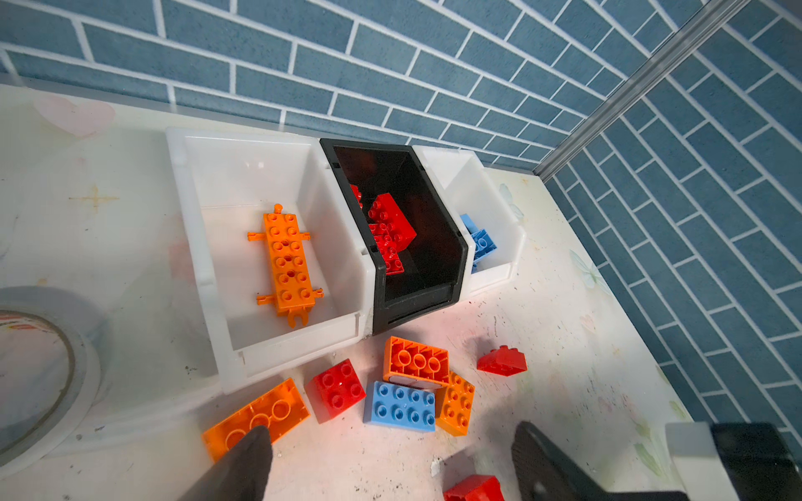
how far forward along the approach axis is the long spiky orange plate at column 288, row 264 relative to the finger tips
Looks like 0.175 m.

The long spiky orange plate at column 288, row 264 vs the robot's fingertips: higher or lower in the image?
The long spiky orange plate at column 288, row 264 is higher in the image.

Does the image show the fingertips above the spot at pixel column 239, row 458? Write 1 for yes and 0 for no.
1.

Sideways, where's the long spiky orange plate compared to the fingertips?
0.097 m to the left or so.

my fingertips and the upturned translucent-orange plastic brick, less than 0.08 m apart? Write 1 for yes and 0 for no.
0

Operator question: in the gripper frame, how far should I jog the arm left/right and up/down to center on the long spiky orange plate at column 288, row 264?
The gripper should go 0.097 m to the left and 0.028 m down.

